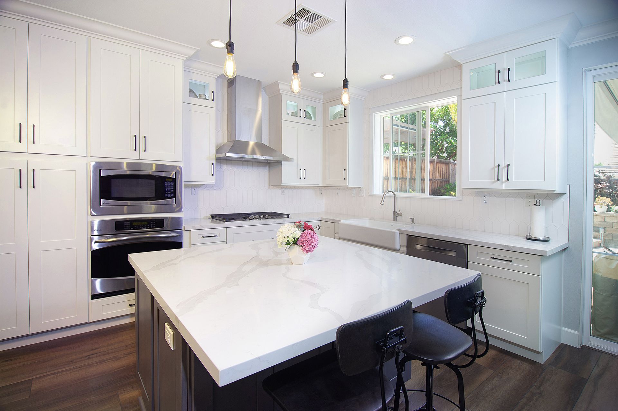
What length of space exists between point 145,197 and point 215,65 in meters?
1.69

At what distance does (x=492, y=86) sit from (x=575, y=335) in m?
2.25

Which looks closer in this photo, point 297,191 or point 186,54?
point 186,54

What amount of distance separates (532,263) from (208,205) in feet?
11.1

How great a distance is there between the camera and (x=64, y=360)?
7.72 feet

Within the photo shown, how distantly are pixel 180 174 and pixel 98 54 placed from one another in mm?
1201

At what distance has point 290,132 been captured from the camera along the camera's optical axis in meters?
4.27

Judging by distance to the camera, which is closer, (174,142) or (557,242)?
(557,242)

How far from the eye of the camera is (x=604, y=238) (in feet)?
8.39

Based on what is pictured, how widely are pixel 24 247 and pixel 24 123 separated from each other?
97 cm

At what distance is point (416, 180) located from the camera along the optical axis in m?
3.93

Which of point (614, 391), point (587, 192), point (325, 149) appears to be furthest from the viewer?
point (325, 149)

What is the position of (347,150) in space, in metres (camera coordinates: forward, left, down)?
(4.25, -0.52, -0.75)

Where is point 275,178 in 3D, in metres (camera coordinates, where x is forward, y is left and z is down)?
(4.36, 0.48, -0.37)

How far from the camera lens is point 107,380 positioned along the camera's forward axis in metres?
2.10

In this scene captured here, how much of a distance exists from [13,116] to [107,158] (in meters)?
0.67

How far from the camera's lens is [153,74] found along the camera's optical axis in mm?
2959

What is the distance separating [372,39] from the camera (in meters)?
2.79

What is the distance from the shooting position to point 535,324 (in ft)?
7.73

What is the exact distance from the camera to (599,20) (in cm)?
238

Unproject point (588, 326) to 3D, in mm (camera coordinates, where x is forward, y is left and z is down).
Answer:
(2604, -2336, 1014)

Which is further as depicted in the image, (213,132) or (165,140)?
(213,132)

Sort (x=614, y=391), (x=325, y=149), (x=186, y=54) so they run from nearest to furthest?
(x=614, y=391) → (x=186, y=54) → (x=325, y=149)
